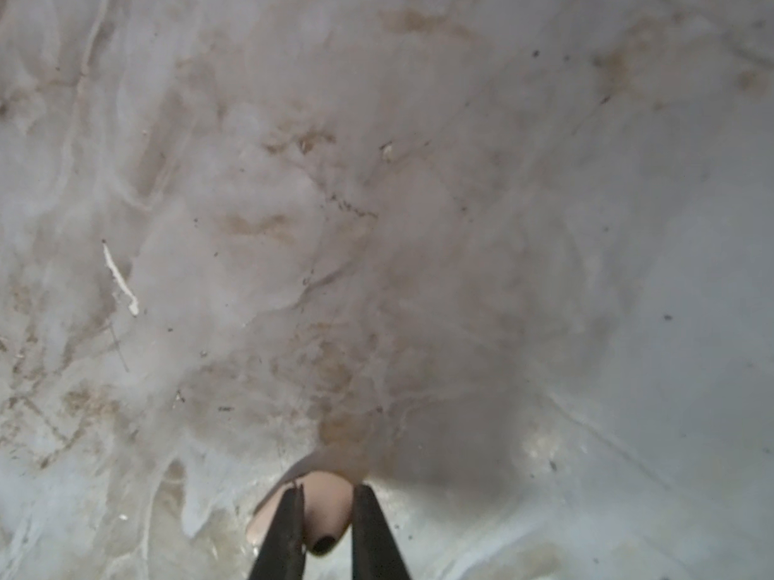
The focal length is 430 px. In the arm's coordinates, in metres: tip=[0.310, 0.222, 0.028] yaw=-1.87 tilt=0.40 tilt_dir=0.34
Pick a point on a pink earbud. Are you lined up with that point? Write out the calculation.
Pink earbud: pixel (325, 509)
Going straight down, the gripper lands at: (329, 493)
Offset right in the image ≈ -0.001 m
Offset up in the image ≈ -0.003 m
Image right, in the arm's axes = (cos(yaw), sin(yaw)) = (cos(-1.87), sin(-1.87)) = (-0.295, -0.956)
Image up, in the arm's axes = (-sin(yaw), cos(yaw)) = (0.956, -0.295)
Move = offset right × image right + offset up × image up = -0.001 × (-0.295, -0.956) + (-0.003) × (0.956, -0.295) = (-0.003, 0.002) m
Target = tip + move = (0.310, 0.222) + (-0.003, 0.002) = (0.307, 0.224) m
Length of the move = √((-0.003)² + 0.002²) = 0.004 m
Lined up (within 0.02 m)? 0.004 < 0.02, so yes
